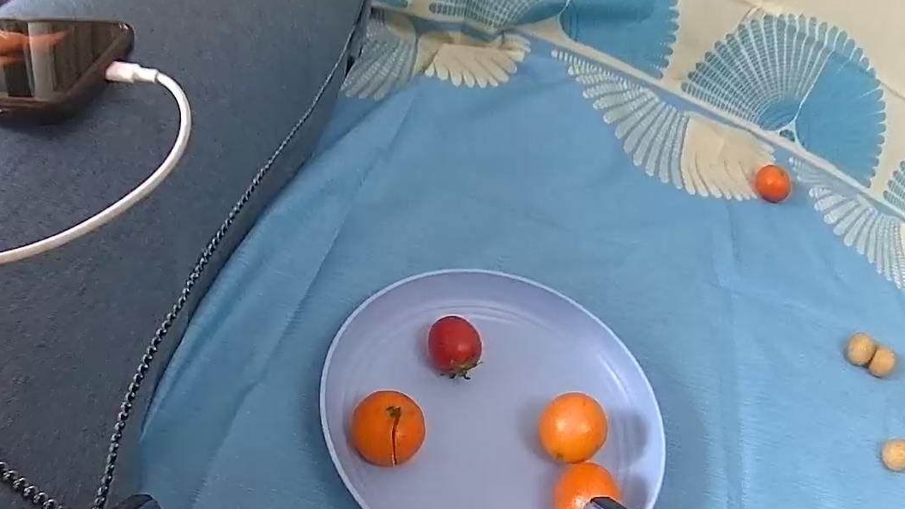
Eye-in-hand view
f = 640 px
If the photo is cropped starting at the lower edge, would the round orange at x=386, y=423 be removed before the small red tomato at x=453, y=342? Yes.
Using the usual image convention with the origin at the top-left corner, which has a smaller row index: the small red tomato at x=453, y=342 or the round orange at x=386, y=423? The small red tomato.
